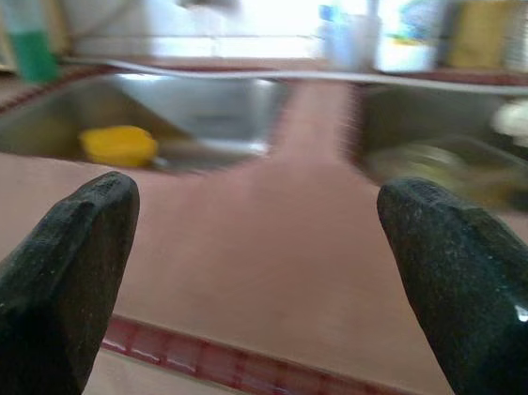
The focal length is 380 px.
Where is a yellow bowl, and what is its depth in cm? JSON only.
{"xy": [117, 145], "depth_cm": 65.0}
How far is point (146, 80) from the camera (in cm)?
67.1
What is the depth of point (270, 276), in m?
0.22
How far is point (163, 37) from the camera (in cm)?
71.9
